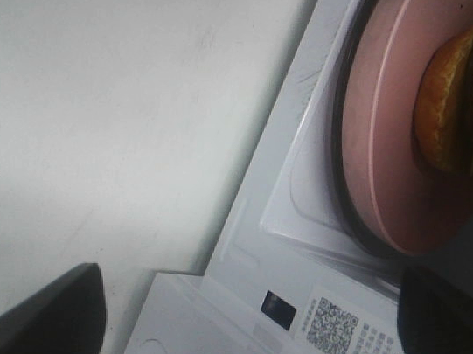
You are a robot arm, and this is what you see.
> Suppose the picture is shown in a mirror. Does the burger at <471, 102> then appear on the right?
No.
> To tow the plate at <393, 163> closer to the centre of the photo, which side of it should the rope be tied to, right or left?
Left.
> If the gripper shifted slightly right, as seen from its camera, would its distance to the burger at <471, 102> become larger or smaller?
Smaller.
